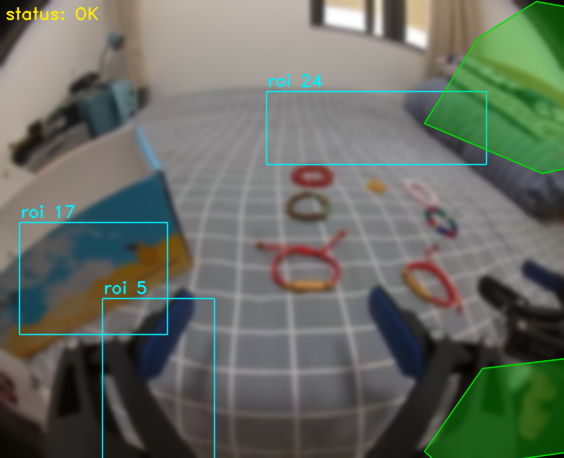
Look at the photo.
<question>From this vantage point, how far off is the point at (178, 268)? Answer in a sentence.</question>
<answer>Relative to the camera, the point at (178, 268) sits at a depth of 0.209 m.</answer>
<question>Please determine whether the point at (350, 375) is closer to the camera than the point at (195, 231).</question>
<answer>Yes</answer>
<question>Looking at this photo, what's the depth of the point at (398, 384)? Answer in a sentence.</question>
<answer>The estimated depth of the point at (398, 384) from the camera is 0.123 m.</answer>
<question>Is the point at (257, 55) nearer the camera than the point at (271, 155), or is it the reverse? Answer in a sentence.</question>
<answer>Between the point at (257, 55) and the point at (271, 155), the one more in the foreground is the point at (271, 155).</answer>
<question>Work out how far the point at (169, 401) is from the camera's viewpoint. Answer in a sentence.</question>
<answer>The camera's distance to the point at (169, 401) comes out to 0.116 m.</answer>
